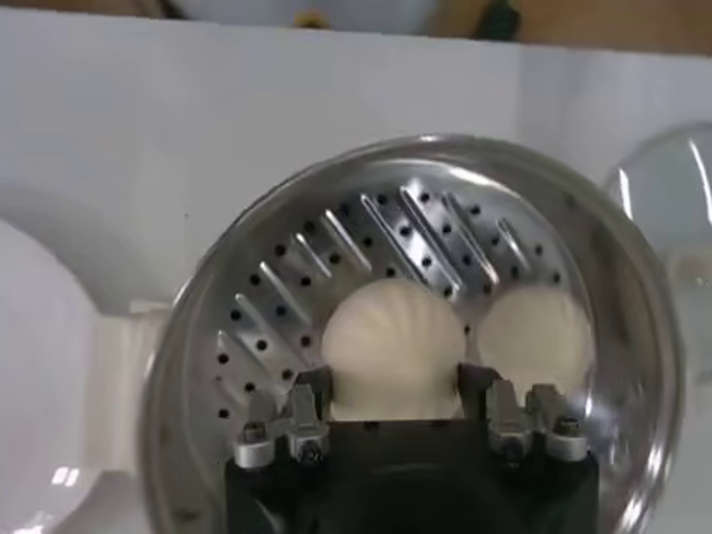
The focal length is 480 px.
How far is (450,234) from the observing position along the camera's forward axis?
0.31m

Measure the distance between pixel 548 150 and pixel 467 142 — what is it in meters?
0.28

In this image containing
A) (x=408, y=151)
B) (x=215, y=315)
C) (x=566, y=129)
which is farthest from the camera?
(x=566, y=129)

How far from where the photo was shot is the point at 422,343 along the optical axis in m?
0.23

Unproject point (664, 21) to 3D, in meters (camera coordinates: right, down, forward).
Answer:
(0.826, -0.657, 1.227)

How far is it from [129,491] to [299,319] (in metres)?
0.29

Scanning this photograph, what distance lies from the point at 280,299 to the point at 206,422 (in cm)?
8.8

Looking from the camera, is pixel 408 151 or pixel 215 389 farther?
pixel 215 389

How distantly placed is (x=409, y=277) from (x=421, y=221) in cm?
3.7

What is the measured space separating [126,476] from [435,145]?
16.45 inches

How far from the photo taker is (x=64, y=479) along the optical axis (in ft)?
1.39

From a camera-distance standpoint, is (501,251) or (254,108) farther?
(254,108)

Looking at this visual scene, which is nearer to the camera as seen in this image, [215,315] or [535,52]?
[215,315]

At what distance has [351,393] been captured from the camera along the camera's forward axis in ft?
0.74

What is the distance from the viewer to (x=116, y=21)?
39.6cm

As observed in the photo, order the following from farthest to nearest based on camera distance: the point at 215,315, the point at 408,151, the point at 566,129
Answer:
the point at 566,129 > the point at 215,315 > the point at 408,151

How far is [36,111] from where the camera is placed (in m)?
0.40

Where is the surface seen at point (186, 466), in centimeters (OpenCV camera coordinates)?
(-9.8, 11.5, 27.9)

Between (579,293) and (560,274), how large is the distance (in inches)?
0.73

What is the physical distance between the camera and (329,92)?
0.43 metres

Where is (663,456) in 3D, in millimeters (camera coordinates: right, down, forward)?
(182, 112, 268)

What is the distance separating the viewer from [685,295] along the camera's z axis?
1.687 feet

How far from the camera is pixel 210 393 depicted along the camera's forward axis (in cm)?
29.7
